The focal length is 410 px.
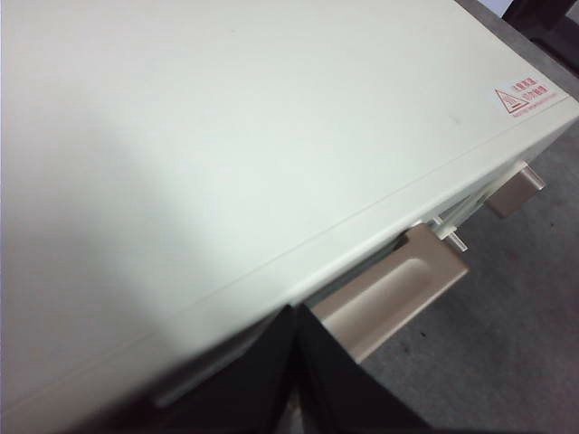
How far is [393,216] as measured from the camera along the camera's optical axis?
0.146 m

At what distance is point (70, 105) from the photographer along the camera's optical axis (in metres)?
0.140

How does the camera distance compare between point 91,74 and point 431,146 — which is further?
point 431,146

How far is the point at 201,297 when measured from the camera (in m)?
0.114

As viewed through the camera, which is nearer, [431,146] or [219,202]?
[219,202]

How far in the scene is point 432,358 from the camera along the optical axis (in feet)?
1.145

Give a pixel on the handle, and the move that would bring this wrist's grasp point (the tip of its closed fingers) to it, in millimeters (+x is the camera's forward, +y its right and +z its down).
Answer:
(389,293), offset (20, 31, -3)

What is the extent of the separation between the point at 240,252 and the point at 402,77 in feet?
0.406

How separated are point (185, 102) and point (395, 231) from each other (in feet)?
0.294

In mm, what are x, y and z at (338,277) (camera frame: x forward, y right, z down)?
(141, 15, 20)

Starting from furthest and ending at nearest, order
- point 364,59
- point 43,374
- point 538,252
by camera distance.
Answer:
point 538,252 → point 364,59 → point 43,374

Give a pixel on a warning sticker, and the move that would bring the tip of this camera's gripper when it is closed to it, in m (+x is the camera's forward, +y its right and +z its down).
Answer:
(525, 99), offset (0.091, 0.118, -0.091)

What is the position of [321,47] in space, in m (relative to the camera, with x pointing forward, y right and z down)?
(0.191, 0.012, -0.079)

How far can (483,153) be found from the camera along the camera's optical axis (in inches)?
7.05

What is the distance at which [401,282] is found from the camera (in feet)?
0.483

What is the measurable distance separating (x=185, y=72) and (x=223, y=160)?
0.045m

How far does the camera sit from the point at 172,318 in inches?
4.31

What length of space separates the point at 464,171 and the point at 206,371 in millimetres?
125

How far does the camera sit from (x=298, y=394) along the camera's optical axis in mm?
110
